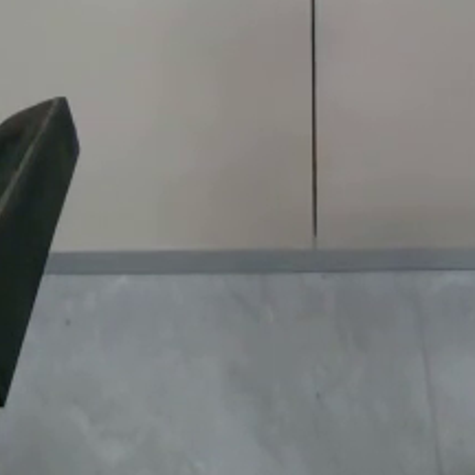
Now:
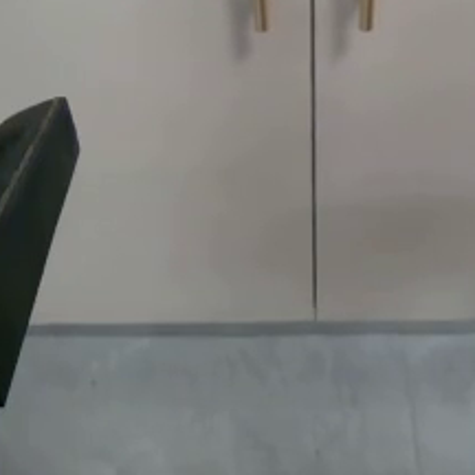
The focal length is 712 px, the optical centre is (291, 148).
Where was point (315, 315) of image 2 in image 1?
[314, 244]
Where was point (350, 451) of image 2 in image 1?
[355, 395]
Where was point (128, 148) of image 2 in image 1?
[98, 18]
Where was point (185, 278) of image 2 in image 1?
[168, 192]
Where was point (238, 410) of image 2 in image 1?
[228, 351]
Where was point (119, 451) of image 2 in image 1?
[94, 395]
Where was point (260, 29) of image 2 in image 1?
out of view
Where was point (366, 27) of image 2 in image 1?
out of view
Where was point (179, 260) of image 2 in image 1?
[160, 169]
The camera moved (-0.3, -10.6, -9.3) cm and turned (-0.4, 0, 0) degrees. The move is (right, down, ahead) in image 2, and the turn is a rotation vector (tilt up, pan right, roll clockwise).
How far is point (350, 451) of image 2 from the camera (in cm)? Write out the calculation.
In image 1: (355, 395)
Lens distortion: small
Corrected for the turn = (355, 395) rotated by (0.4, 0, 0) degrees = (355, 389)
Parallax in y = 389 - 451 = -62 px
Pixels from centre = 389 - 148 = 241 px
Depth = (focal length * move down - pixels from centre * move ahead) / parallax = (712 * (-10.6) - 241 * (-9.3)) / (-62) = (-7547.2 - (-2241.3)) / (-62) = -5305.9 / (-62) = 85.6 cm
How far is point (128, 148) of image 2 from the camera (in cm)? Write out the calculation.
In image 1: (98, 18)
Lens distortion: small
Corrected for the turn = (98, 18) rotated by (0.4, 0, 0) degrees = (98, 13)
Parallax in y = 13 - 148 = -135 px
Pixels from centre = 13 - 148 = -135 px
Depth = (focal length * move down - pixels from centre * move ahead) / parallax = (712 * (-10.6) - (-135) * (-9.3)) / (-135) = (-7547.2 - 1255.5) / (-135) = -8802.7 / (-135) = 65.2 cm
